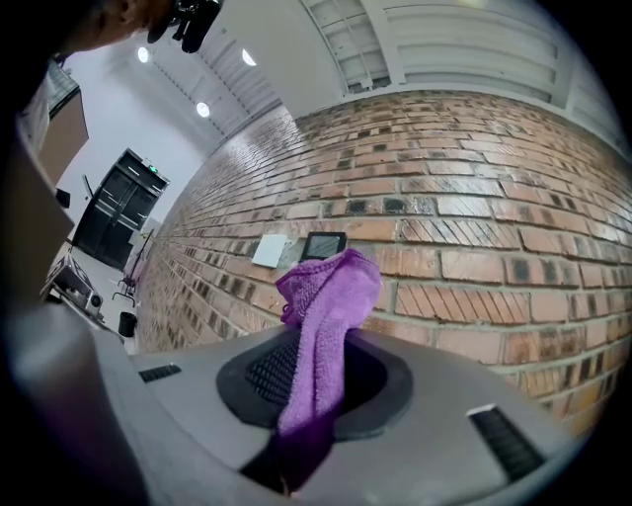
Of the spot at column 381, row 250 and the spot at column 381, row 332, the more distant from the viewpoint is the spot at column 381, row 250.
The spot at column 397, row 268 appears at a camera distance of 230 mm.
In the real scene, the spot at column 397, row 268 and the spot at column 381, row 332 are separated by 106 mm, point to point.
